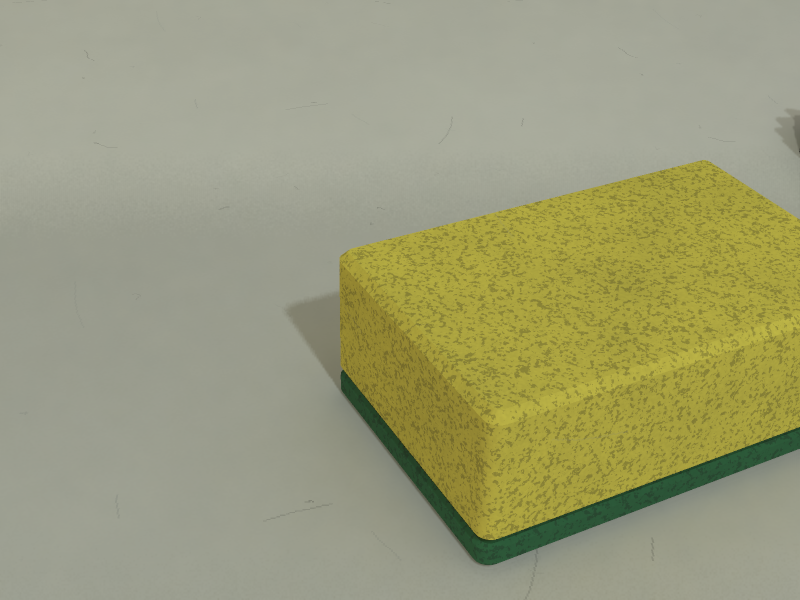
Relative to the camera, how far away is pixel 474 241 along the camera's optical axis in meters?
0.29

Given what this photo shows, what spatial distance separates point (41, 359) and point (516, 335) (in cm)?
12.6

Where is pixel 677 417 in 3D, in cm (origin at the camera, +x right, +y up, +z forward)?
(5.7, -2.4, 25.9)

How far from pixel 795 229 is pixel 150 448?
156 mm

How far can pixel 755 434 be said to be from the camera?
0.904 ft

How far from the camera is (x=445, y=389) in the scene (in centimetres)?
24.8

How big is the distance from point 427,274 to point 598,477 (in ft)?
0.19

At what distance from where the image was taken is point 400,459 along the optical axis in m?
0.28

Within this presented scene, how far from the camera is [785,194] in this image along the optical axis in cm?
39.0

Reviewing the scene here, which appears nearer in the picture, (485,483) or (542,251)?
(485,483)

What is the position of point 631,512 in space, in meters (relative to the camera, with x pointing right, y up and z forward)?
(0.049, -0.045, 0.268)

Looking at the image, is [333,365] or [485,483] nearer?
[485,483]

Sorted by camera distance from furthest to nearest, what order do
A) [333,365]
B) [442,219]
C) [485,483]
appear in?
[442,219] → [333,365] → [485,483]

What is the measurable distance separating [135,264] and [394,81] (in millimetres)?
145

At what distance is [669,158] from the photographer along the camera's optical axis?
40.9 cm

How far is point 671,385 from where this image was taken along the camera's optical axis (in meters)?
0.25

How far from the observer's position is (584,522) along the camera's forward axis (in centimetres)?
26.2
